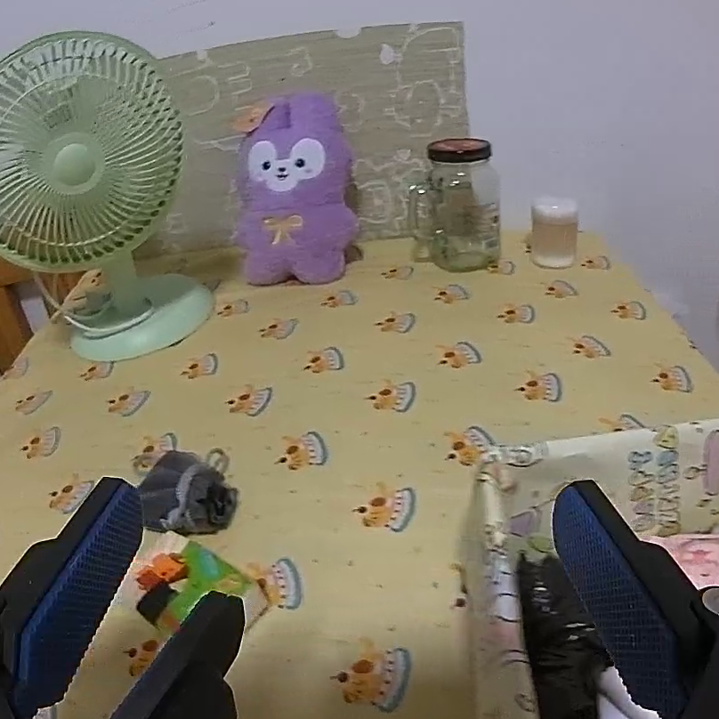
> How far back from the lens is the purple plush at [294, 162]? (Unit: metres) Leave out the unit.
0.586
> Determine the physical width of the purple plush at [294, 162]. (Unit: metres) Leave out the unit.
0.124
